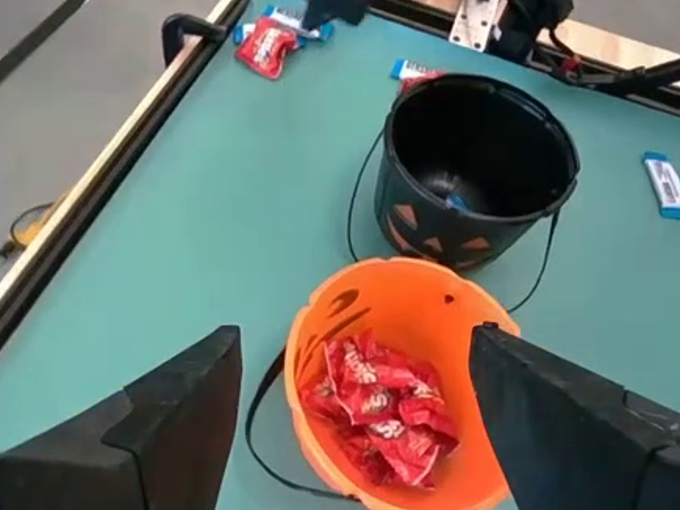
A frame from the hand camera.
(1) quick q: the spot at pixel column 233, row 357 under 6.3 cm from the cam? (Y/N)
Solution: N
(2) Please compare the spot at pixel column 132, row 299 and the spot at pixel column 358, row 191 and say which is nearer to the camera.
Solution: Between the spot at pixel column 358, row 191 and the spot at pixel column 132, row 299, the nearer to the camera turns out to be the spot at pixel column 132, row 299.
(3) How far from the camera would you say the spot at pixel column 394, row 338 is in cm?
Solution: The camera is separated from the spot at pixel column 394, row 338 by 46 cm.
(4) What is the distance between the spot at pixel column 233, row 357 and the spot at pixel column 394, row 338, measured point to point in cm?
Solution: Measured in 3D, the distance from the spot at pixel column 233, row 357 to the spot at pixel column 394, row 338 is 37 cm.
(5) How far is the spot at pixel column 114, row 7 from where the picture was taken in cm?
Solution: From the look of it, the spot at pixel column 114, row 7 is 201 cm from the camera.
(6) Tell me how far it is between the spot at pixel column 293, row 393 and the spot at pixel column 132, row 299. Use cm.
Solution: The real-world distance between the spot at pixel column 293, row 393 and the spot at pixel column 132, row 299 is approximately 24 cm.
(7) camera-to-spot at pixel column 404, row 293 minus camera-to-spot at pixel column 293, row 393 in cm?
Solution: Along the depth axis, the spot at pixel column 404, row 293 lies beyond the spot at pixel column 293, row 393 by 9 cm.
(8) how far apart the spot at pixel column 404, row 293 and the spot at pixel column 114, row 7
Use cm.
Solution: As the crow flies, the spot at pixel column 404, row 293 to the spot at pixel column 114, row 7 is 214 cm.
